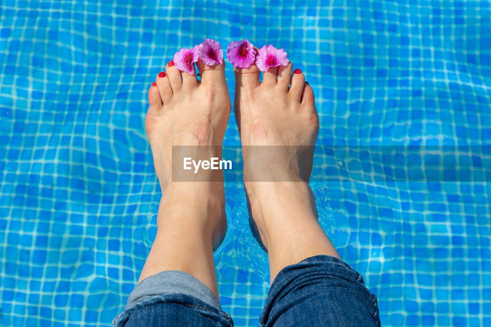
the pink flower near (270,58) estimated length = 4 centimeters.
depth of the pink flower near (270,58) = 60 centimeters.
